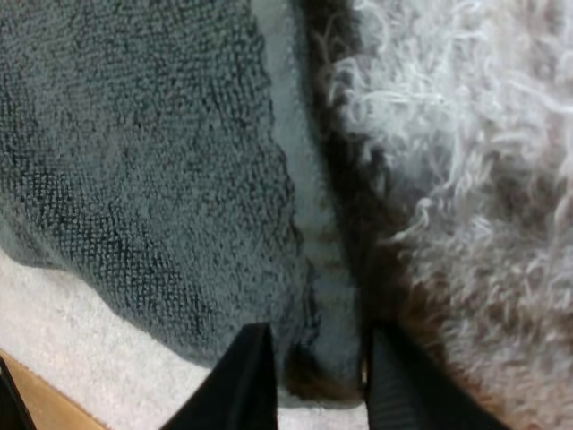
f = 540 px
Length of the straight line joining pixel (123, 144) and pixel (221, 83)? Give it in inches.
They're about 1.8 in apart.
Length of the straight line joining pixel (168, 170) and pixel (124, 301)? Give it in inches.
They're about 2.1 in apart.
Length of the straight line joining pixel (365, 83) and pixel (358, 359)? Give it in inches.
They're about 2.2 in apart.
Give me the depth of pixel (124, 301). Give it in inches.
Its depth is about 6.6 in.
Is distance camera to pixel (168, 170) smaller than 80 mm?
no
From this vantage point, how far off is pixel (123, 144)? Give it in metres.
Its depth is about 0.143 m.
